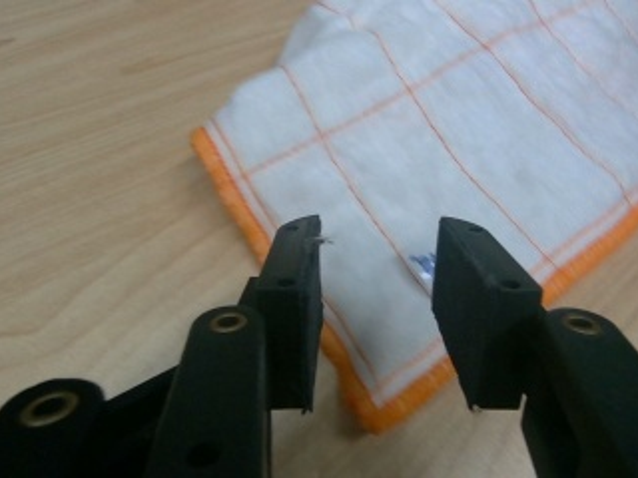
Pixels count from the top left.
The depth of the spot at (423,116) is 17 centimeters.
Taking depth into account, the spot at (296,245) and the spot at (567,335) are 5 centimeters apart.
Depth comparison of the spot at (427,443) and the spot at (377,271): the farther is the spot at (377,271).
The camera is separated from the spot at (296,245) by 9 centimeters.
The distance from the camera to the spot at (226,321) comes out to 7 centimeters.
Straight-line distance, the spot at (427,443) to the spot at (477,158): 11 centimeters.
